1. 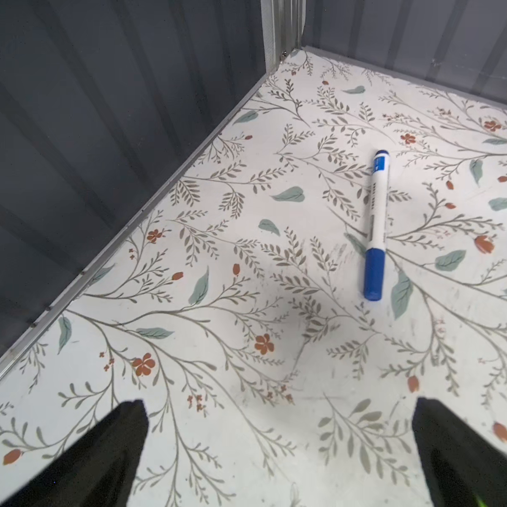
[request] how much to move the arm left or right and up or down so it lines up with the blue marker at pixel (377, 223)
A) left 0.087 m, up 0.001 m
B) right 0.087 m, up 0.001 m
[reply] B)
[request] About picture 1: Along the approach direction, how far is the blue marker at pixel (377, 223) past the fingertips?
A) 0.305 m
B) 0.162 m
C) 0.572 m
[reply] B)
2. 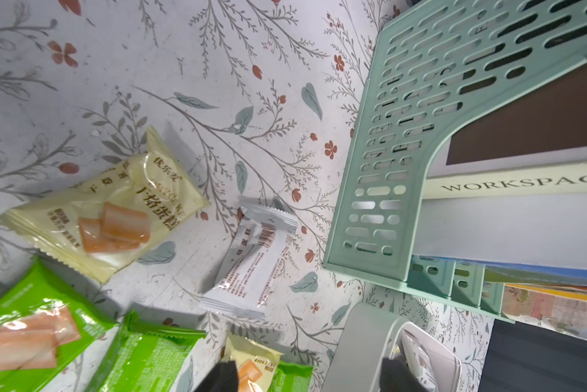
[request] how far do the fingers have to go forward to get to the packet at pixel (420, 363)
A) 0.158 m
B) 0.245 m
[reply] A)
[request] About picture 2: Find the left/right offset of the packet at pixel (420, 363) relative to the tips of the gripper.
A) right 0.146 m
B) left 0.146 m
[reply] A)
